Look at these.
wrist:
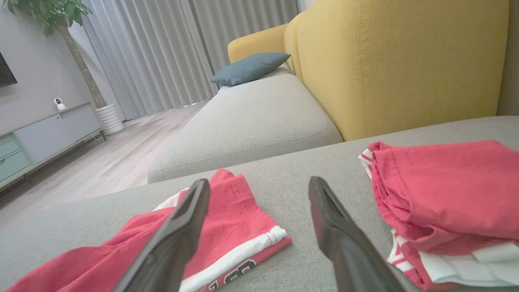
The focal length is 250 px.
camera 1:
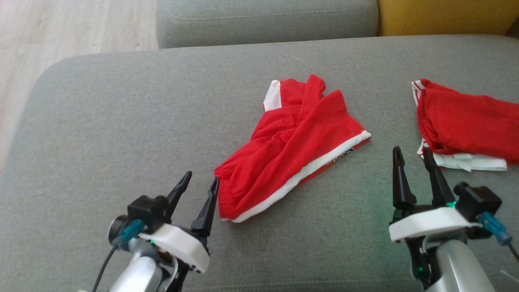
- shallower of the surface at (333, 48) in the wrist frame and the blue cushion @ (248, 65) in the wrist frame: surface at (333, 48) in the wrist frame
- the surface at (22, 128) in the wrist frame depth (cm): 201.5
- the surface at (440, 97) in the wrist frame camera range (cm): 51.0
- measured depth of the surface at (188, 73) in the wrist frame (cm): 377.6
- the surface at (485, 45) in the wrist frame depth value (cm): 46.9
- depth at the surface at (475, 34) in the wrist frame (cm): 46.2
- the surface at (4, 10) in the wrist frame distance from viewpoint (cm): 238.3
